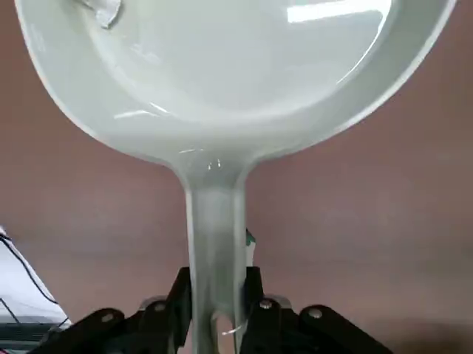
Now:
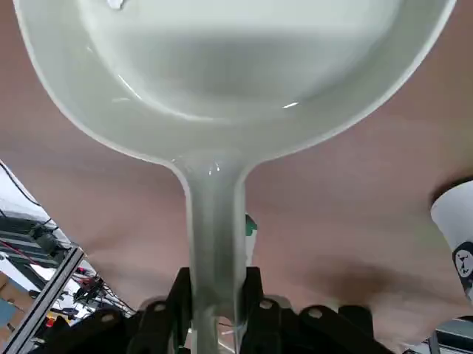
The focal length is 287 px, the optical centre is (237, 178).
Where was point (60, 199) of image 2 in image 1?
[80, 292]
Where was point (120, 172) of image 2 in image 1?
[146, 250]
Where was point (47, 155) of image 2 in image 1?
[70, 243]
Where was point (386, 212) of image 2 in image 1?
[441, 251]
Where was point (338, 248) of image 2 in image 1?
[394, 305]
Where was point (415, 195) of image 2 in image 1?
[468, 225]
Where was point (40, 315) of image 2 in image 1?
out of view
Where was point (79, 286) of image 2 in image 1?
out of view
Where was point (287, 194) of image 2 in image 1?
[328, 246]
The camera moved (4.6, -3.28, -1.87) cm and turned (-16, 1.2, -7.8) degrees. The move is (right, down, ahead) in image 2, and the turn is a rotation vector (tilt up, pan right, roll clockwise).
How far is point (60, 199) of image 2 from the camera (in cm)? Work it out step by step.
Match in image 1: (80, 292)
Lens distortion: small
Corrected for the turn = (80, 292) rotated by (16, -1.2, 7.8) degrees = (73, 186)
Disparity in x = 73 − 60 = 13 px
Pixels from centre = 73 − 237 = -164 px
Depth = (focal length × move right − pixels from centre × move ahead) / disparity = (287 × 4.6 − (-164) × (-1.87)) / 13 = (1320.2 − 306.68) / 13 = 1013.52 / 13 = 78.0 cm
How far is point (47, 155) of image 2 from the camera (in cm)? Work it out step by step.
Match in image 1: (70, 243)
Lens distortion: small
Corrected for the turn = (70, 243) rotated by (16, -1.2, 7.8) degrees = (62, 139)
Disparity in y = 139 − 155 = -16 px
Pixels from centre = 139 − 178 = -39 px
Depth = (focal length × move down − pixels from centre × move ahead) / disparity = (287 × (-3.28) − (-39) × (-1.87)) / (-16) = (-941.36 − 72.93) / (-16) = -1014.29 / (-16) = 63.4 cm
